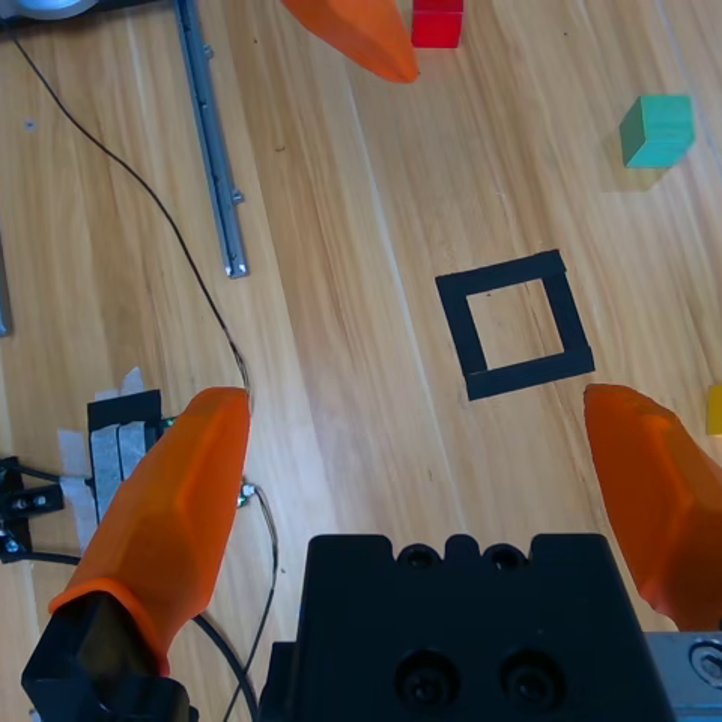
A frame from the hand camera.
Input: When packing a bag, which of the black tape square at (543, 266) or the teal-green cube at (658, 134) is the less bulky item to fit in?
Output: the teal-green cube
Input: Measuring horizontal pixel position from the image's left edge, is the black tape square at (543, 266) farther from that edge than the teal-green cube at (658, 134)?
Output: no
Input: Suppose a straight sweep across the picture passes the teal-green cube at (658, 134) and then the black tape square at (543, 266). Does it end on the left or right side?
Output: left
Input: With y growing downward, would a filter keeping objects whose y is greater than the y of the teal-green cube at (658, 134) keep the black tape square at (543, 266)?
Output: yes
